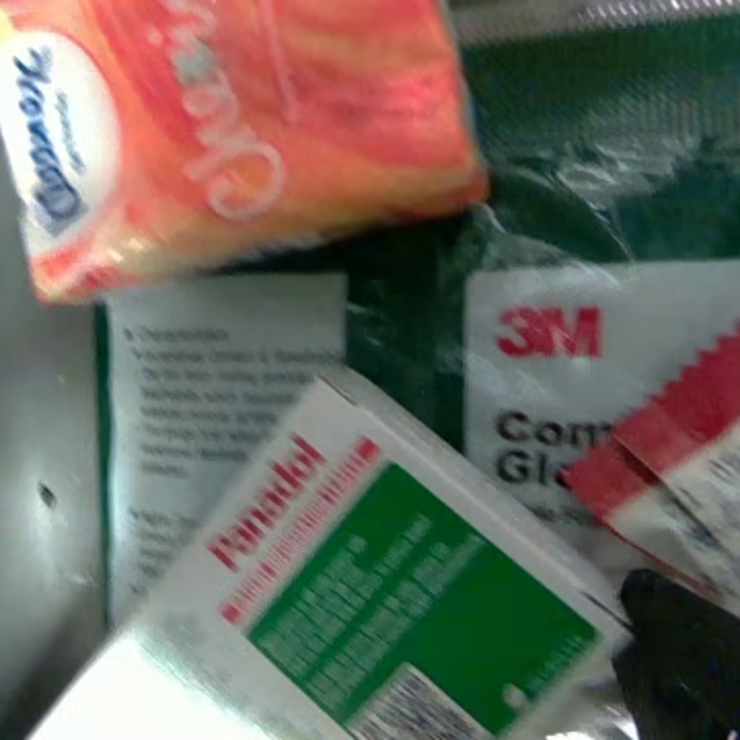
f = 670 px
Question: Does the direction the gripper faces take it within 0.034 m of the orange pack at <229, 126>?
Answer: no

Question: Does the direction the gripper faces take it within 0.03 m of the red packet at <726, 482>?
Answer: no

Question: Quick one: is the Panadol box at <371, 609> leftward of the tool tip?
Answer: no

Question: Forward gap along the approach axis between gripper tips and the orange pack at <229, 126>?
Answer: about 0.035 m

Question: Give the depth of the red packet at <726, 482> relative to the camera.
Answer: about 0.091 m

